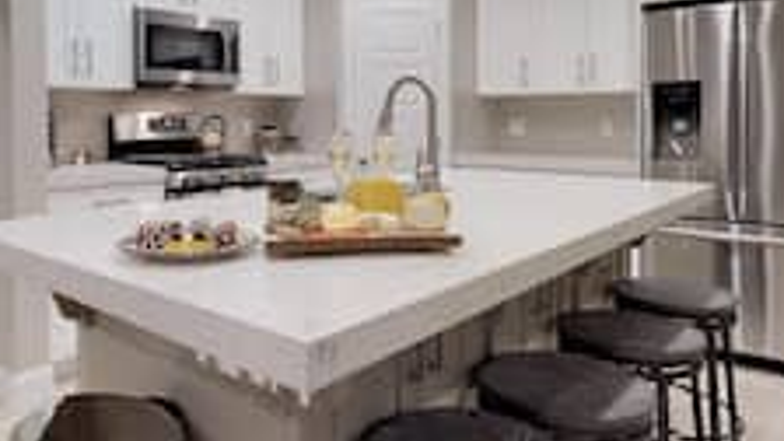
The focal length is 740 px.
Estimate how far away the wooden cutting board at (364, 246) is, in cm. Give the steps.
Edge pixels: (264, 247), (463, 239)
True size ≈ 38.5 cm
Apparent size = √((463 - 264)² + (247 - 239)²) = 199 px
Depth = focal length · true size / apparent size = 740 · 38.5 / 199 = 143.2 cm
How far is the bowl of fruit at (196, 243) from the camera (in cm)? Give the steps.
Edge pixels: (120, 241), (256, 241)
True size ≈ 26.1 cm
Apparent size = 256 - 120 = 136 px
Depth = focal length · true size / apparent size = 740 · 26.1 / 136 = 142.0 cm
